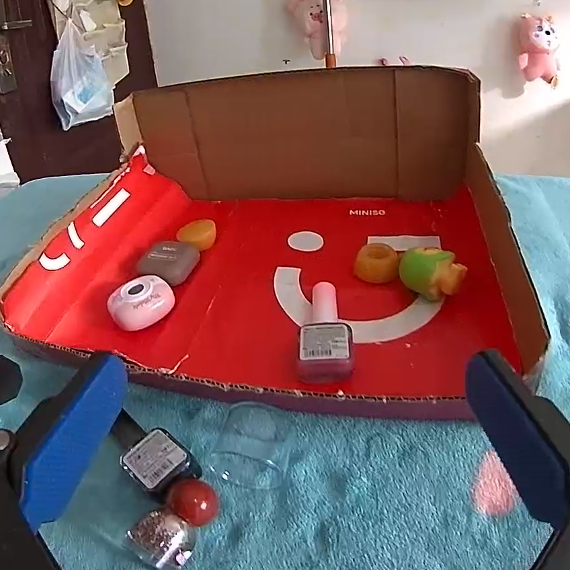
If this image were split down the middle into two tiles, which tile would lack the red ball, right or left?
right
Seen from the camera, does reaching the red ball from its left put the hand between the pink nail polish bottle at <324, 355> and the red ball?
no
Measuring in pixels up from the bottom edge of the photo, is the pink nail polish bottle at <324, 355> at a lesser height than the red ball?
no
